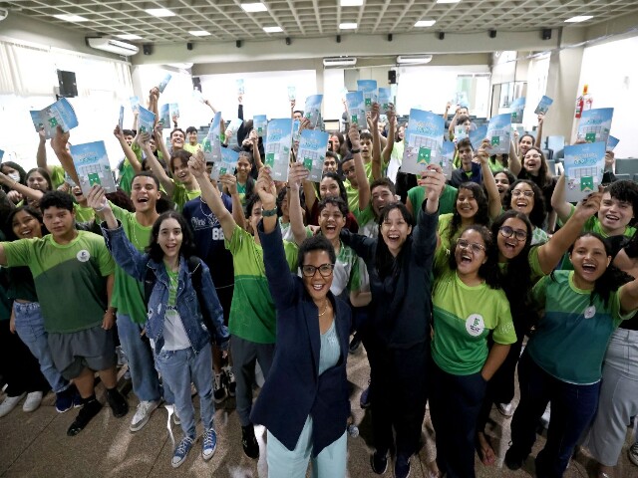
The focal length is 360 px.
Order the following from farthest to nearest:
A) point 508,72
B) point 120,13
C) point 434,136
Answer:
point 508,72
point 120,13
point 434,136

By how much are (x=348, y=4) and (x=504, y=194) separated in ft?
20.2

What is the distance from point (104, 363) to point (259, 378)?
3.68 ft

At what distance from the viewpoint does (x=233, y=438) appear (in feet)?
7.87

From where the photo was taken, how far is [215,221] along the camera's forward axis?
262 cm

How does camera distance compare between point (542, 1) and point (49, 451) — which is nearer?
point (49, 451)

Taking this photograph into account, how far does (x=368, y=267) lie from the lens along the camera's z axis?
202 centimetres

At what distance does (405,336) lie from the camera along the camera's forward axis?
1.83 meters

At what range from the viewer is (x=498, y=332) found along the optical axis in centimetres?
176

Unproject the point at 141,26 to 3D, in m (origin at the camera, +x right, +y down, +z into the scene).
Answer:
(-4.07, -4.87, 8.22)

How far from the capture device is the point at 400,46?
10.3 metres

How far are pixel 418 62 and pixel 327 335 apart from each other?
12.4 m

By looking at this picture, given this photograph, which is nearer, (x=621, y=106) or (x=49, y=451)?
(x=49, y=451)

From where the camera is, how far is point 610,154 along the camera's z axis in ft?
11.9

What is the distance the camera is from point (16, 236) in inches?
102

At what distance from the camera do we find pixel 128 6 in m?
6.62

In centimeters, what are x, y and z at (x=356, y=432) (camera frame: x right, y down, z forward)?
(25, 130, 240)

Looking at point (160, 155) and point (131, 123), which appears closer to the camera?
point (160, 155)

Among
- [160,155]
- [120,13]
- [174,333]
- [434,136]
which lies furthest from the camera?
[120,13]

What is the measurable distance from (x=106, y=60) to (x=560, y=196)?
427 inches

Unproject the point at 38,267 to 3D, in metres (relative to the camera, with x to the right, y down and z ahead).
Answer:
(-1.78, 0.18, 2.29)

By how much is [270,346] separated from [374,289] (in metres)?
0.71

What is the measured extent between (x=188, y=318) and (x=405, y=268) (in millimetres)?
1267
